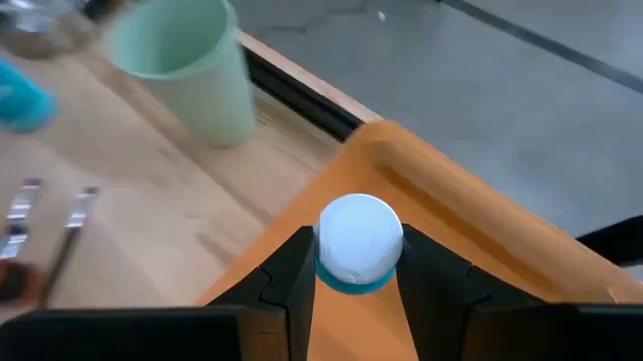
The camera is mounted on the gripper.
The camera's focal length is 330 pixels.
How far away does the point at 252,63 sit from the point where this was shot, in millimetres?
313 millimetres.
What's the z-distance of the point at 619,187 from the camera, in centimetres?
104.3 centimetres.
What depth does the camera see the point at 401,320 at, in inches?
9.0 inches.
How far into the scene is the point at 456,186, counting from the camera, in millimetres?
220 millimetres.
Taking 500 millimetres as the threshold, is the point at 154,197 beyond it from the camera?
No.
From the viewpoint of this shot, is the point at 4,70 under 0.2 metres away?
No.
